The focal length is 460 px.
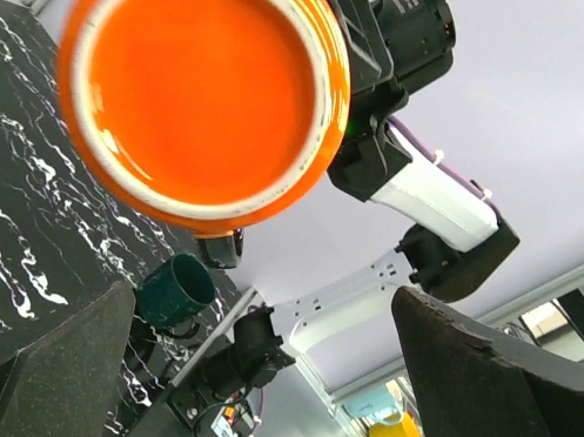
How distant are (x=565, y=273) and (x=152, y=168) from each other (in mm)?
877

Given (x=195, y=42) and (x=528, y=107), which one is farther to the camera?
(x=528, y=107)

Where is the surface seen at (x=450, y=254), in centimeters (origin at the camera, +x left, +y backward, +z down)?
(-18.2, -53.5, 4.2)

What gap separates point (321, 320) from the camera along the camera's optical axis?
1.976 feet

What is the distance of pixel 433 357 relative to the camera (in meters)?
0.12

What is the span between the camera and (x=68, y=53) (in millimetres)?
120

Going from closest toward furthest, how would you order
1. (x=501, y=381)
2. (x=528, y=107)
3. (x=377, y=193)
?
(x=501, y=381)
(x=377, y=193)
(x=528, y=107)

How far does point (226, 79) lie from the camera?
0.13 meters

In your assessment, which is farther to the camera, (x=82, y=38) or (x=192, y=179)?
(x=192, y=179)

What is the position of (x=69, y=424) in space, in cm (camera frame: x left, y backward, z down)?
(5.0, -9.9, 4.7)

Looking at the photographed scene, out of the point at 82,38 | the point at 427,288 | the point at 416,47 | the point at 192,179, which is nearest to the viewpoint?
the point at 82,38

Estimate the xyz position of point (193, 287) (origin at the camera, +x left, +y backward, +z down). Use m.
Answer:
(0.150, -0.687, 0.105)

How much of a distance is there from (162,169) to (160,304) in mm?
532

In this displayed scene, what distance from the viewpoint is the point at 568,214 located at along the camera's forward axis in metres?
0.81

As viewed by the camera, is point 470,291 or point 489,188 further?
point 489,188

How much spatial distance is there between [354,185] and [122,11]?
283 mm

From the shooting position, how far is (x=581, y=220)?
2.658ft

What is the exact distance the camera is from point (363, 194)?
401mm

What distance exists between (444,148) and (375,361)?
0.45 metres

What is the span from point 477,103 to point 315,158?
2.444ft

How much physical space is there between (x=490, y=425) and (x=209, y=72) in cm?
11.0

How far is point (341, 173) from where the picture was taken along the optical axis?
14.82 inches

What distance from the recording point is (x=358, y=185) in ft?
1.26
